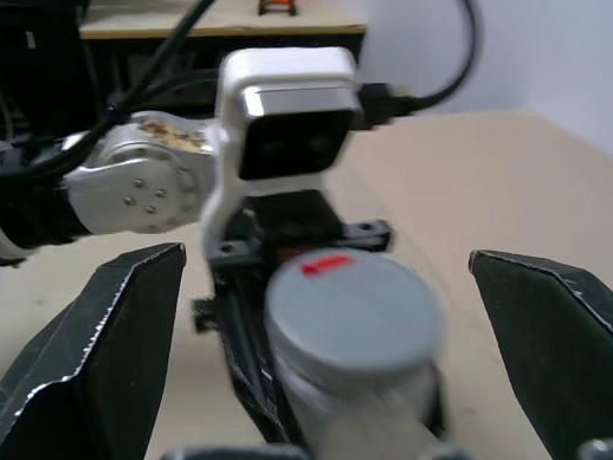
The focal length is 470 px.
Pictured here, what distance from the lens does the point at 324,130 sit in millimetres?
161

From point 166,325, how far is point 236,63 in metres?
0.10

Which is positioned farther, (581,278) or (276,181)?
(276,181)

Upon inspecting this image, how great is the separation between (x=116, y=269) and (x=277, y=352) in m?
0.06

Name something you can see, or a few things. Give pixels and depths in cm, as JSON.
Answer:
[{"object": "lid", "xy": [352, 312], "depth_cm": 11.9}]

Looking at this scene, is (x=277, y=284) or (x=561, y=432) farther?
(x=277, y=284)

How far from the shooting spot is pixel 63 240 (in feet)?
0.83

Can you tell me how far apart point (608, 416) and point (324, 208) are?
130 millimetres

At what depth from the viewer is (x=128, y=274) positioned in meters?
0.07

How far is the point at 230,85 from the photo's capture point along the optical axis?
148 mm

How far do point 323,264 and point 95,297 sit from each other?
0.08 meters

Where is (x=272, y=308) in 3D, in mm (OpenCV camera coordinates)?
(-9, 20, 119)

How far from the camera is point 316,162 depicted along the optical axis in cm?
17.7

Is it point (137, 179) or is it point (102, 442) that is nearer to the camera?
point (102, 442)

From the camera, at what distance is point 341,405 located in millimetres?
111

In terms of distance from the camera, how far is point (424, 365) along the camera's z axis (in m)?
0.11

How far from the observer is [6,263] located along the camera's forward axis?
26.4 centimetres

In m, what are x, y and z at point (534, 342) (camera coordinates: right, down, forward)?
(0.040, 0.020, 0.083)
